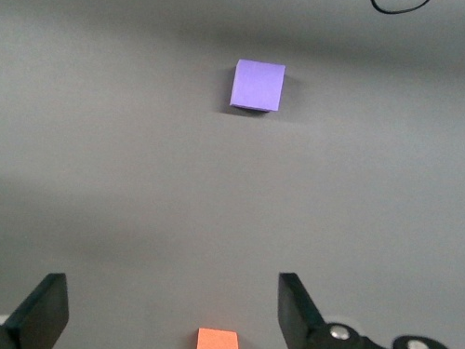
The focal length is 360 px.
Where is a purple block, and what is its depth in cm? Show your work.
Position in the image: (258, 80)
Edges: (233, 81), (281, 89)
Apparent size = sqrt((281 - 233)**2 + (89 - 81)**2) = 49 px
Real size ~ 6.4 cm
Depth = focal length * real size / apparent size = 360 * 6.4 / 49 = 47.0 cm
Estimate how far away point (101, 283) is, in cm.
57.7
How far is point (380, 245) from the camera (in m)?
0.545
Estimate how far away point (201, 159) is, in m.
0.549
